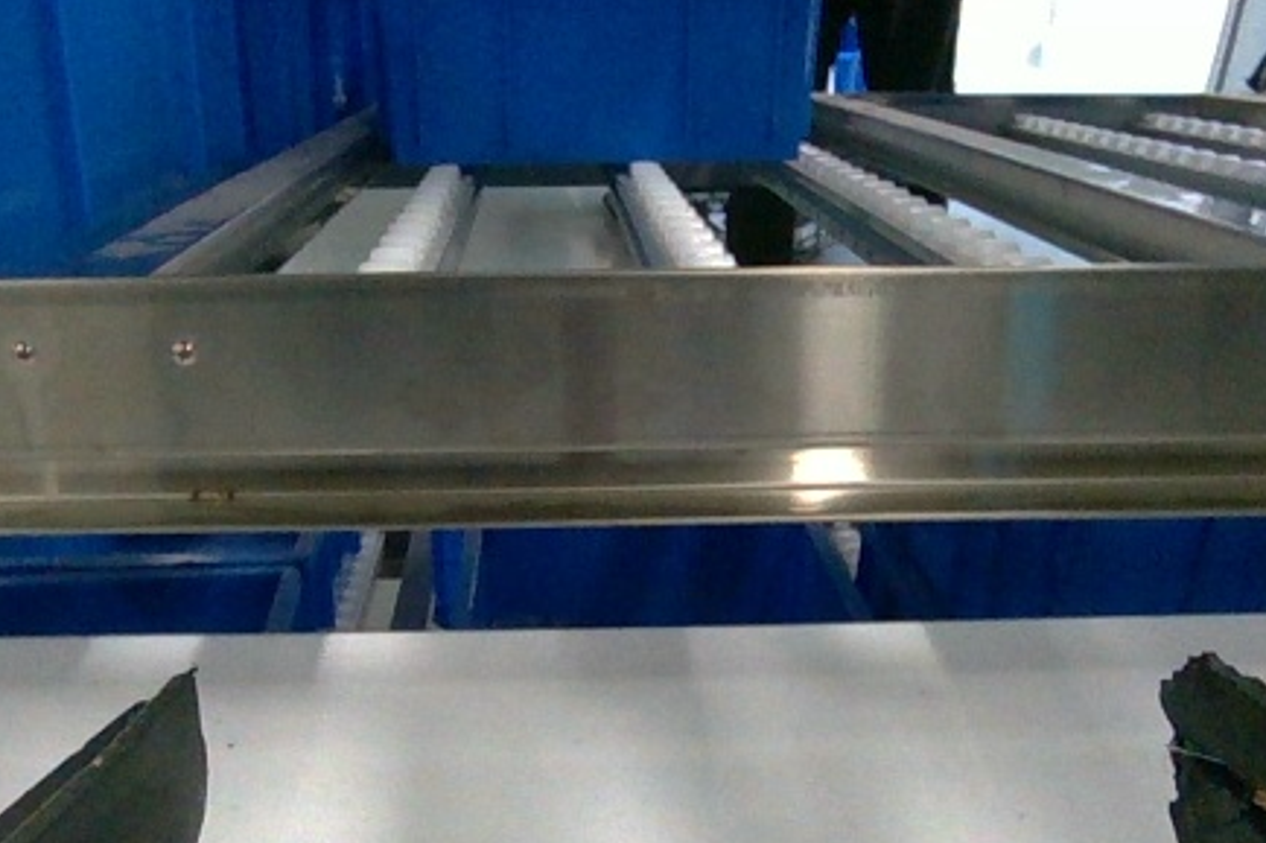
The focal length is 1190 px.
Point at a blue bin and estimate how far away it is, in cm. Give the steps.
Location: (494, 13)
Endpoints: (375, 43), (813, 39)
Size in pixels = sqrt((813 - 375)**2 + (43 - 39)**2) = 438 px
Real size ~ 32.2 cm
Distance from the camera = focal length * real size / size in pixels = 1190 * 32.2 / 438 = 87.5 cm
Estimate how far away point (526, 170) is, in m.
0.91
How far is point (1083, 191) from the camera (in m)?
0.66
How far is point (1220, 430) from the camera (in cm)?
43.5
